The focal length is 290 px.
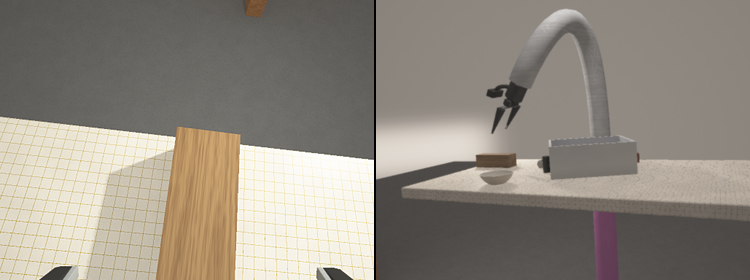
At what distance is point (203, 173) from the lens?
202mm

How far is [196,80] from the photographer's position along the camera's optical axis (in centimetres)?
114.9

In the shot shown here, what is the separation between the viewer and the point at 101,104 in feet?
3.553

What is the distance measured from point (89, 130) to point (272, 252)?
0.185m

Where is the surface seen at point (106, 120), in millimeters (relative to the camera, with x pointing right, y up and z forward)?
(-294, 71, 1058)

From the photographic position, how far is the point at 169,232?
0.610 ft

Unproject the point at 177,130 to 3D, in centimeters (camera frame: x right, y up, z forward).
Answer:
(-0.7, 0.7, 21.4)

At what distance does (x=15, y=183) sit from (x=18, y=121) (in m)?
0.057

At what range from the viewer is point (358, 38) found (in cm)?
129.5

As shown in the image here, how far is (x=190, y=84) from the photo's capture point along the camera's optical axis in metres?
1.141

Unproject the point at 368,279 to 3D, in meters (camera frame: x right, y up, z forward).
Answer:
(0.142, -0.109, 0.223)

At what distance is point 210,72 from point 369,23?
2.795 feet

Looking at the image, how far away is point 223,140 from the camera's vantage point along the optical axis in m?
0.213

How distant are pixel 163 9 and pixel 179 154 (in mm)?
1239

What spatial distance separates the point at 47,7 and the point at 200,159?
4.417ft

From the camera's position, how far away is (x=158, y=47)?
1201mm

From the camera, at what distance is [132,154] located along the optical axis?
9.88 inches
